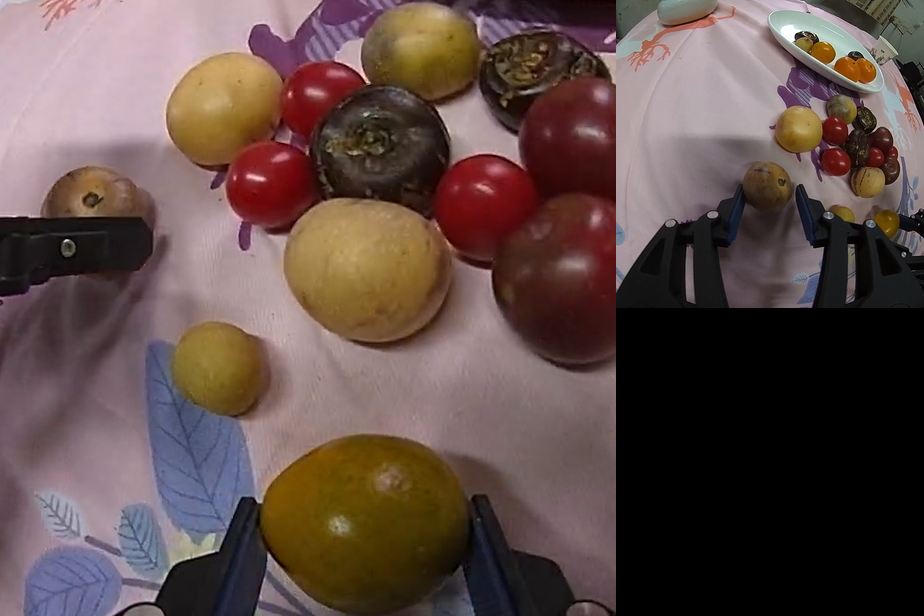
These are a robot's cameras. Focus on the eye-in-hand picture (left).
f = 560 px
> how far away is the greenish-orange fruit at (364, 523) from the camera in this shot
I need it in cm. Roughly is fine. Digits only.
10
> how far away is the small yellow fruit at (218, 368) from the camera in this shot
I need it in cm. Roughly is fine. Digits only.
15
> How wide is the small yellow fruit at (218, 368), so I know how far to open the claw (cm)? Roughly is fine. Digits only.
3
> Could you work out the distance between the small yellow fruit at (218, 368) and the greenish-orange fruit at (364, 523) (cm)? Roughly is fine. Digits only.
7
